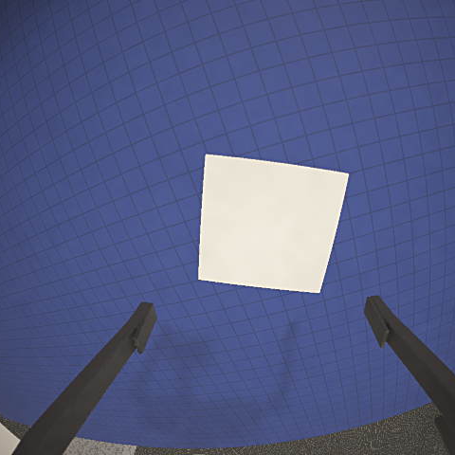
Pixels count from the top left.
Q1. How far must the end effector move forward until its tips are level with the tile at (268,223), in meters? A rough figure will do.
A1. 0.10 m in the pointing direction.

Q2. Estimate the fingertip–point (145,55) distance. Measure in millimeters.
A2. My estimate: 189 mm.

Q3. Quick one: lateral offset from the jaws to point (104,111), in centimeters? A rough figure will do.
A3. 12 cm left.

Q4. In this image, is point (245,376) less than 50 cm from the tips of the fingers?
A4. Yes

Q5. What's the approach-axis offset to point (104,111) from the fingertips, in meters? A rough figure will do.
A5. Point (104,111): 0.10 m.

